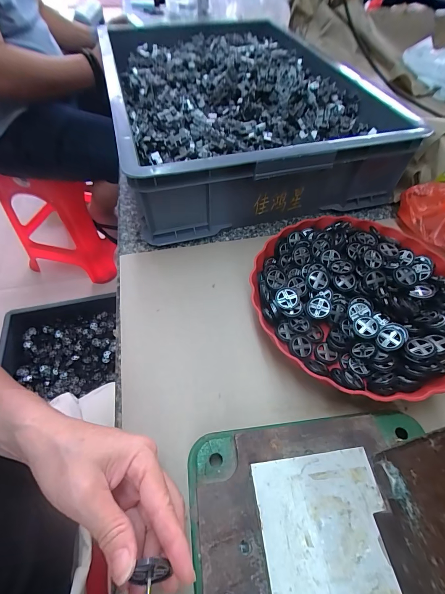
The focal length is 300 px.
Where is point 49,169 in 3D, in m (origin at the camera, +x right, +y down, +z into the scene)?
(-0.520, -0.383, 0.901)

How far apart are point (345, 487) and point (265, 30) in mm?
860

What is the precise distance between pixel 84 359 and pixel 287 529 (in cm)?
97.9

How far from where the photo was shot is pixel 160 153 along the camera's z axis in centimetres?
45.6

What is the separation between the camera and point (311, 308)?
1.168ft

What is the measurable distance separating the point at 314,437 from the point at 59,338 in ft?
3.45

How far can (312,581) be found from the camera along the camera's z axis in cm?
19.5

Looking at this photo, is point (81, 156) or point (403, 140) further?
point (81, 156)

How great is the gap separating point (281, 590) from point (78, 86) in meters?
1.03

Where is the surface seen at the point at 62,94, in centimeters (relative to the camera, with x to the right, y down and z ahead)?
(-42.8, -54.3, 80.2)

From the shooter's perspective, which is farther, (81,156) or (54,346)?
(54,346)

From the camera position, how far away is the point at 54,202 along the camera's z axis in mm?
1006

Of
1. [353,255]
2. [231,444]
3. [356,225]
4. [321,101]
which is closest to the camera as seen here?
[231,444]

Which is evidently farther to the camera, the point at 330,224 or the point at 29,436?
the point at 330,224

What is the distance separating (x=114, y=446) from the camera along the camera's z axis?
0.683 ft

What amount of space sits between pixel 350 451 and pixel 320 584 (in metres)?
0.09

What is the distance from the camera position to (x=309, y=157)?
0.38 m

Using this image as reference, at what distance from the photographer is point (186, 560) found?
18.1 centimetres

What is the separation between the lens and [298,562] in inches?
7.89

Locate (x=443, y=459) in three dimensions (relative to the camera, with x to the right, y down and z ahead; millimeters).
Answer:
(55, 40, 74)

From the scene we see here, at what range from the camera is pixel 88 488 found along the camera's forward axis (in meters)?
0.19

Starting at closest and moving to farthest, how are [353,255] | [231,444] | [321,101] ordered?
[231,444], [353,255], [321,101]

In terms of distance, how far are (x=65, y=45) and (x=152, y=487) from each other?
1.16 meters
